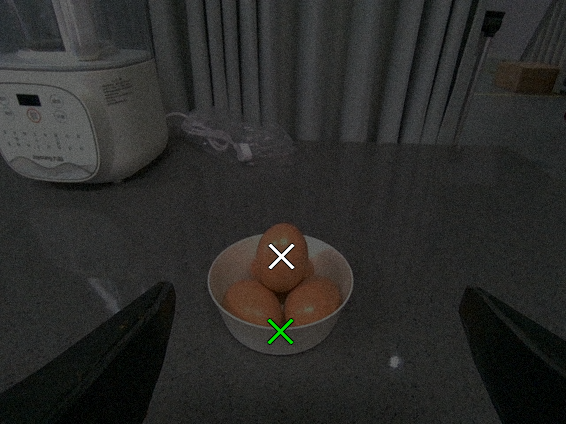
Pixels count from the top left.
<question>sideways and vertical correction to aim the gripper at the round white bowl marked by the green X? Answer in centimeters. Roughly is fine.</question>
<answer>The horizontal and vertical correction to target the round white bowl marked by the green X is 1 cm to the left and 12 cm down.</answer>
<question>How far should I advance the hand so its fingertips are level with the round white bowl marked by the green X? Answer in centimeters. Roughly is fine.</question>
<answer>The axial distance from the jaws to the round white bowl marked by the green X is 10 cm.</answer>
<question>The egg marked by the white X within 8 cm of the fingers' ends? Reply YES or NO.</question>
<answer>NO</answer>
